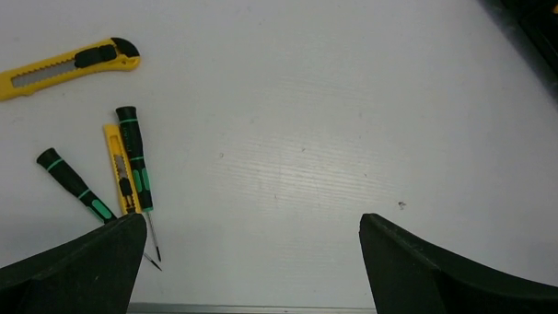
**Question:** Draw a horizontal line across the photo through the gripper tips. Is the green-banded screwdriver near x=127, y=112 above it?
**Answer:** Yes.

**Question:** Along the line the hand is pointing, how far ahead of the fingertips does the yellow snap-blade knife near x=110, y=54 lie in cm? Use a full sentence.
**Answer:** Along the gripper's pointing direction, the yellow snap-blade knife near x=110, y=54 lies ahead of the fingertips by 20.8 centimetres.

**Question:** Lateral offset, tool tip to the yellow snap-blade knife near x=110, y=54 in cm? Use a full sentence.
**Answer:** The sideways correction needed to align the end effector with the yellow snap-blade knife near x=110, y=54 is 13.2 centimetres left.

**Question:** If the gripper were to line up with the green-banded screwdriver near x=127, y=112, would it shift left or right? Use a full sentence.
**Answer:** Relative to my fingers, the green-banded screwdriver near x=127, y=112 is on my left.

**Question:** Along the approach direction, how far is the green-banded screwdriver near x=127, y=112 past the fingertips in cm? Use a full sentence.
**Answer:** Measured along the approach axis, the fingertips are short of the green-banded screwdriver near x=127, y=112 by 16.8 centimetres.

